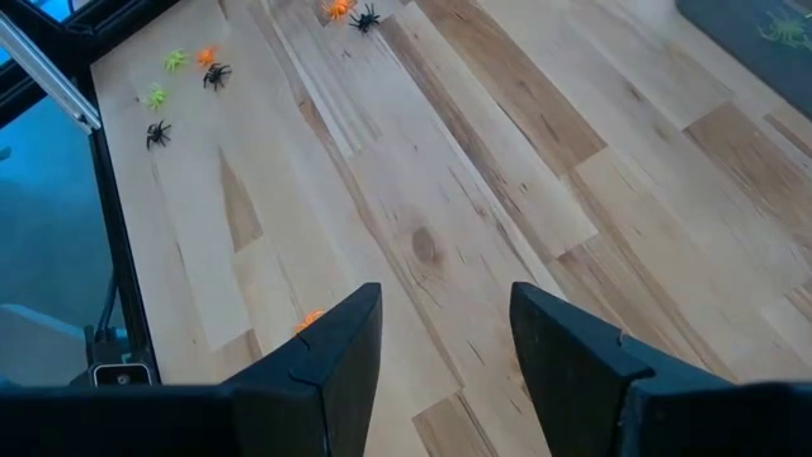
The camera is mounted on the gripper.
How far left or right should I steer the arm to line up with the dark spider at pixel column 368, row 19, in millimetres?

Roughly 55 mm to the left for the dark spider at pixel column 368, row 19.

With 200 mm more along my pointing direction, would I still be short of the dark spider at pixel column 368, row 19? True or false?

True

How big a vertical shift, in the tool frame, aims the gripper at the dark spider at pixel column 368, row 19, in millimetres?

Go 106 mm up.

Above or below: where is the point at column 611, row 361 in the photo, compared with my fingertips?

In the photo, the point at column 611, row 361 is below the fingertips.

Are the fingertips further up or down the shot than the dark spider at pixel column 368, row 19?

In the shot, the fingertips appear further down.

